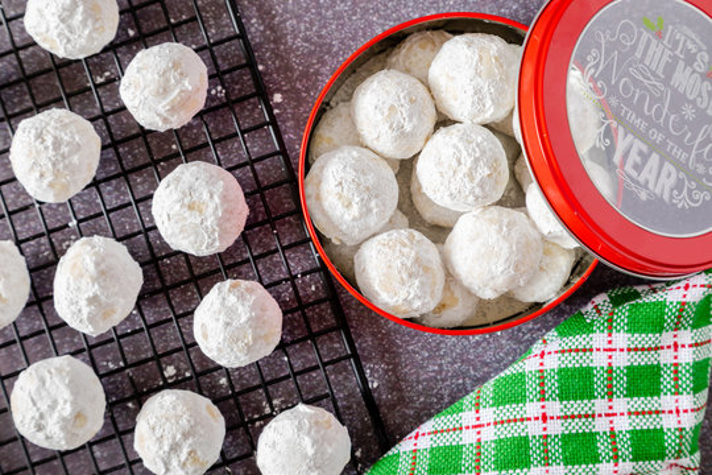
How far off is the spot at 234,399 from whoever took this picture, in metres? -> 0.500 m
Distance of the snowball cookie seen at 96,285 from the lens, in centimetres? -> 45.9 cm
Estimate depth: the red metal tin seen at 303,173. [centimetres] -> 47.0 cm
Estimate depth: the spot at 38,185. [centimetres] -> 46.5 cm
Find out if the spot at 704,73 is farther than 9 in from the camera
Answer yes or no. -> yes
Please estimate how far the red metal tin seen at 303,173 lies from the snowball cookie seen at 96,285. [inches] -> 3.7 in
